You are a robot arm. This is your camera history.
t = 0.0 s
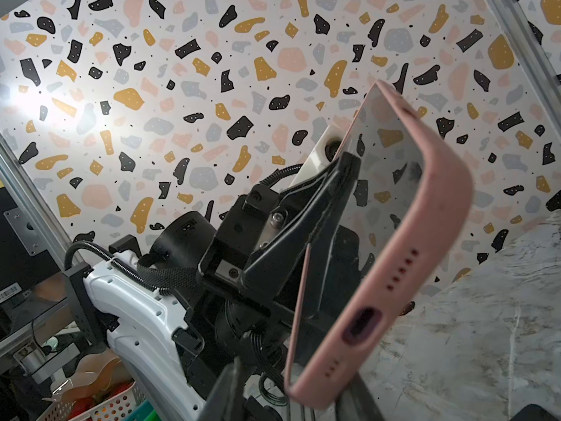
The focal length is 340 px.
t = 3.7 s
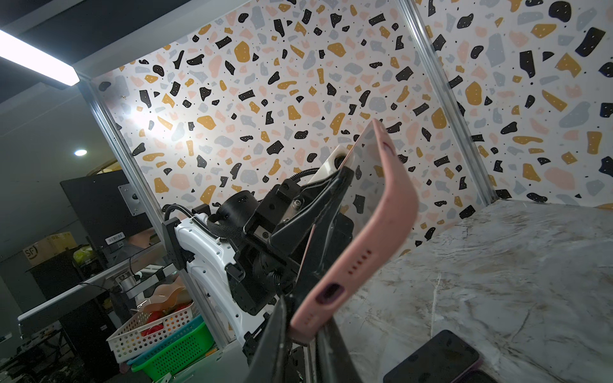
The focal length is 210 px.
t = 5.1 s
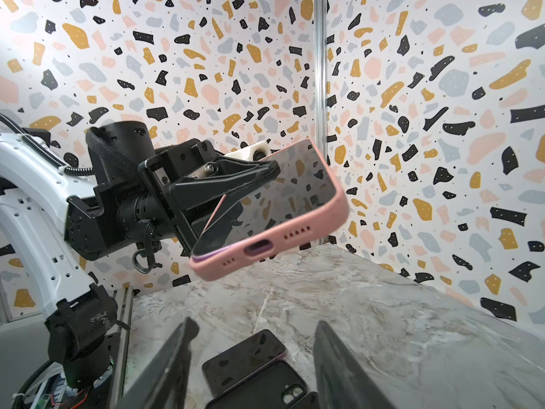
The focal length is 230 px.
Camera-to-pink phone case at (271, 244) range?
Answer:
9.2 centimetres
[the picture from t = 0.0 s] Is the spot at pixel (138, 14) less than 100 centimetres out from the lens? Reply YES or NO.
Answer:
YES
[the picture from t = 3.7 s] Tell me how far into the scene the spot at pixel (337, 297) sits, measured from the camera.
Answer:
7.1 centimetres
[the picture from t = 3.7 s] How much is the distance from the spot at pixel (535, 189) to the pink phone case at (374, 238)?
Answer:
84.5 centimetres
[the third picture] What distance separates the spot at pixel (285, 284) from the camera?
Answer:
65.8 centimetres
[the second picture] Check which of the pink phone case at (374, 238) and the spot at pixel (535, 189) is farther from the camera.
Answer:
the spot at pixel (535, 189)
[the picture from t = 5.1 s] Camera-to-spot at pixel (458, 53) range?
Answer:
54.7 centimetres
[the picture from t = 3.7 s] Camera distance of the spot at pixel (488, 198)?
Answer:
73.2 centimetres
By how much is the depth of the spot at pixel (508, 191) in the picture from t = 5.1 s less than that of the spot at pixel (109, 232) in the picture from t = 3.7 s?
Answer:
20.2 centimetres
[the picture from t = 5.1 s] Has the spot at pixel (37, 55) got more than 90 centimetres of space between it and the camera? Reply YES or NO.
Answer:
NO
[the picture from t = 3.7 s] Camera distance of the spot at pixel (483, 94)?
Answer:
62.7 centimetres
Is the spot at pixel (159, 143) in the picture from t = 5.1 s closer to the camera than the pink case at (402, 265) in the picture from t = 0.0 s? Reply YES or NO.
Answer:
NO
